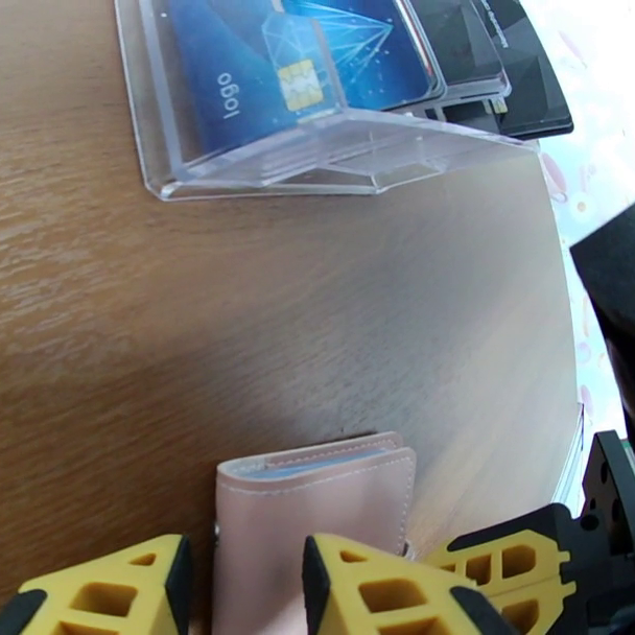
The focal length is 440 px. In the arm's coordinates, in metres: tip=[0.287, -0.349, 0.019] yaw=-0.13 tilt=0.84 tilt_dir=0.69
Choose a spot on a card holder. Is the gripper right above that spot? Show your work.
Card holder: pixel (313, 501)
Where the gripper would land: (263, 544)
Gap right in the picture ≈ 0.010 m
Gap up in the picture ≈ 0.010 m
Picture right, in the arm's axes = (cos(yaw), sin(yaw)) = (cos(-0.13), sin(-0.13)) = (0.992, -0.130)
Picture up, in the arm's axes = (-sin(yaw), cos(yaw)) = (0.130, 0.992)
Move = gap right × picture right + gap up × picture up = 0.010 × (0.992, -0.130) + 0.010 × (0.130, 0.992) = (0.011, 0.009) m
Goal = tip + move = (0.287, -0.349) + (0.011, 0.009) = (0.298, -0.340) m
Distance to move = √(0.011² + 0.009²) = 0.014 m
Lined up (within 0.02 m)? 0.014 < 0.02, so yes
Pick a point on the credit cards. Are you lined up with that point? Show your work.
Credit cards: pixel (294, 73)
Where the gripper would land: (263, 544)
Gap right in the picture ≈ -0.010 m, ignoring height (the point only appears right of the landing spot because of the viewpoint)
Gap up in the picture ≈ 0.097 m
Picture right, in the arm's axes = (cos(yaw), sin(yaw)) = (cos(-0.13), sin(-0.13)) = (0.992, -0.130)
Picture up, in the arm's axes = (-sin(yaw), cos(yaw)) = (0.130, 0.992)
Move = gap right × picture right + gap up × picture up = -0.010 × (0.992, -0.130) + 0.097 × (0.130, 0.992) = (0.003, 0.098) m
Goal = tip + move = (0.287, -0.349) + (0.003, 0.098) = (0.290, -0.251) m
Distance to move = √(0.003² + 0.098²) = 0.098 m
Lined up (within 0.02 m)? 0.098 ≥ 0.02, so no
